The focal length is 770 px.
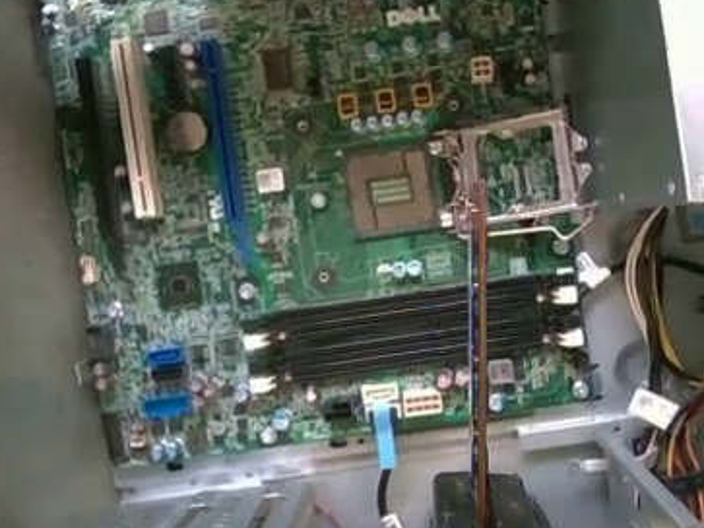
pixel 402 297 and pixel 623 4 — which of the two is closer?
pixel 623 4

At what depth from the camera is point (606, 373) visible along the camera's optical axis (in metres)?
0.382

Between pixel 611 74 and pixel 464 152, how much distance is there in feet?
0.297

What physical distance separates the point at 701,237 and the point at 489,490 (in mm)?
275

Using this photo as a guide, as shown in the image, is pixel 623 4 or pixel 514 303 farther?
pixel 514 303

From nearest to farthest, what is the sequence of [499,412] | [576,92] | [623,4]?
1. [623,4]
2. [576,92]
3. [499,412]

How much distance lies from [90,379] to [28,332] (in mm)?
53

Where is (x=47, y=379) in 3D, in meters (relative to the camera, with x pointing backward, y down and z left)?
(-0.351, 0.051, 0.133)

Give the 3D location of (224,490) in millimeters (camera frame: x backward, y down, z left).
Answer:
(-391, 113, 63)

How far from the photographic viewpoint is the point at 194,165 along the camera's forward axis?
386 mm

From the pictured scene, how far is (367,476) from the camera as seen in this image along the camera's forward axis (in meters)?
0.398

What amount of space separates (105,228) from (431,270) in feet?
0.530

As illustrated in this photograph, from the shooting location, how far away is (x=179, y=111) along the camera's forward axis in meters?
0.384

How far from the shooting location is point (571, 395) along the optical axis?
375mm

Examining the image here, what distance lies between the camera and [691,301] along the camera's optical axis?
0.376 meters

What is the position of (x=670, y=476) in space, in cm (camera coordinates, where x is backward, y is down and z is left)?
(-34.6, 10.0, -14.9)

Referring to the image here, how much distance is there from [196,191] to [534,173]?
0.546 feet

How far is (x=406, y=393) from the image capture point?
372mm

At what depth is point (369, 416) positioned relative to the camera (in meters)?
0.376

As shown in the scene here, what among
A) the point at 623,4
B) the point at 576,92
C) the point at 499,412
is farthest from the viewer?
the point at 499,412

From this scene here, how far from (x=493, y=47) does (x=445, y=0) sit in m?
0.033

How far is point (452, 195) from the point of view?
37.4 centimetres

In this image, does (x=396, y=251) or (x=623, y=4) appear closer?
(x=623, y=4)
